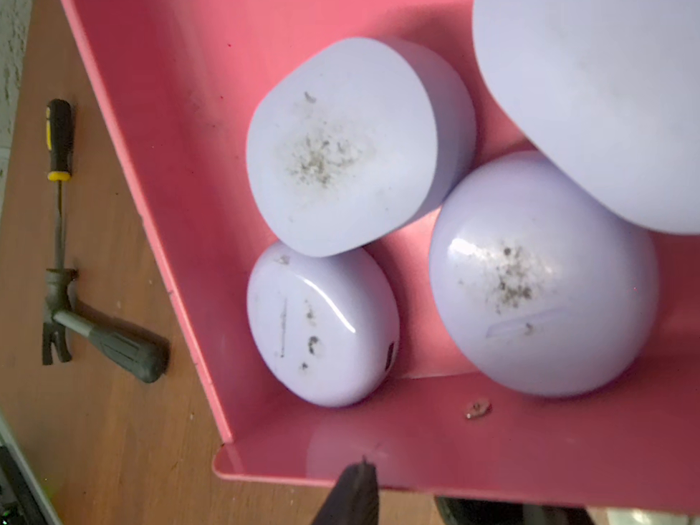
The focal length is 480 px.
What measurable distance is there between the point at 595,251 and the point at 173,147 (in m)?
0.126

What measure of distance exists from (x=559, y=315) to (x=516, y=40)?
47 millimetres

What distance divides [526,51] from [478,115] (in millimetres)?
31

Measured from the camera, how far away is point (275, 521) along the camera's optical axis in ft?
0.777

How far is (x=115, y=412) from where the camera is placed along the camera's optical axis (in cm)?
35.9

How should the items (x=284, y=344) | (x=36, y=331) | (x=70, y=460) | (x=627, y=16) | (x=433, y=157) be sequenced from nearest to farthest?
1. (x=627, y=16)
2. (x=433, y=157)
3. (x=284, y=344)
4. (x=70, y=460)
5. (x=36, y=331)

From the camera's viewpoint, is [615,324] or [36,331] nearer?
[615,324]

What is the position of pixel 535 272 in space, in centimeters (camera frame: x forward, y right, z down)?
(8.7, 3.5, 0.2)

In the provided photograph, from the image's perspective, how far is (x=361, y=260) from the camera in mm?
128

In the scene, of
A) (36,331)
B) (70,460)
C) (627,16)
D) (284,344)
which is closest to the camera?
(627,16)

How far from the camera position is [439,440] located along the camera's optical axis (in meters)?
0.107

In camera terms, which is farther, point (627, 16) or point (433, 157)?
point (433, 157)

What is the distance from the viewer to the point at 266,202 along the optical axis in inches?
4.74

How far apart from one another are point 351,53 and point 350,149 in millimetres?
18

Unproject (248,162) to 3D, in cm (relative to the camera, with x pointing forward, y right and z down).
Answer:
(12.0, -2.2, -2.2)

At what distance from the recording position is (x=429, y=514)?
0.171 metres

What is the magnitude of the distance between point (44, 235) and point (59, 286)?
0.231ft

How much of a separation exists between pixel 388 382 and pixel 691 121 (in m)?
0.104

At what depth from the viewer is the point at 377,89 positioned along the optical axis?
95 millimetres

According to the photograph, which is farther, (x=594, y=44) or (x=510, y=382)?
(x=510, y=382)

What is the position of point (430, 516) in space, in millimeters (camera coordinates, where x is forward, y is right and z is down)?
(171, 29, 81)

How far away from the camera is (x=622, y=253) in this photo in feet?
0.260

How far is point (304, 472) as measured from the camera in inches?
4.81
